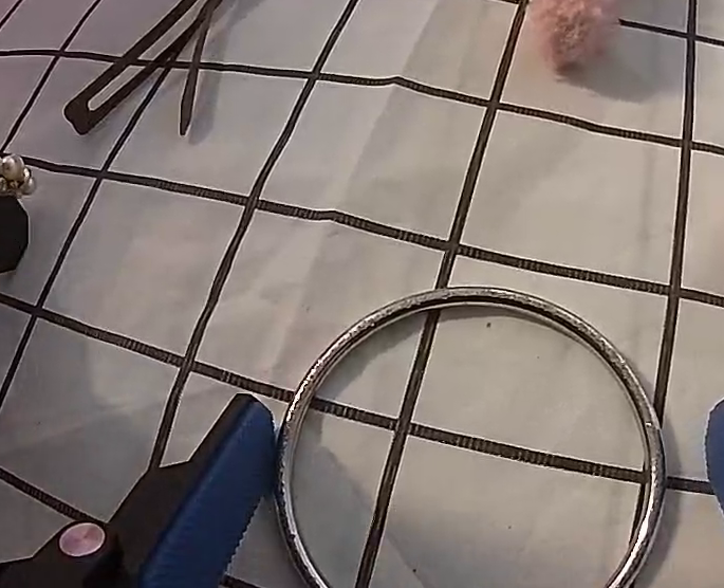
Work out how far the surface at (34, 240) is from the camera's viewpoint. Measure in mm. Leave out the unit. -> 157
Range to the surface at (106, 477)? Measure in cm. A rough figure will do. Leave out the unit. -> 13
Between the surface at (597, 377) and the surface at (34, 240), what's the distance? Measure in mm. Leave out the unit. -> 141
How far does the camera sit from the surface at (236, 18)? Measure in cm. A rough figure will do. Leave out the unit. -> 18
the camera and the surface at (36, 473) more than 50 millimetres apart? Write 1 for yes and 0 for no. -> 1
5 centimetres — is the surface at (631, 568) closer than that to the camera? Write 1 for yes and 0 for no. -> 0
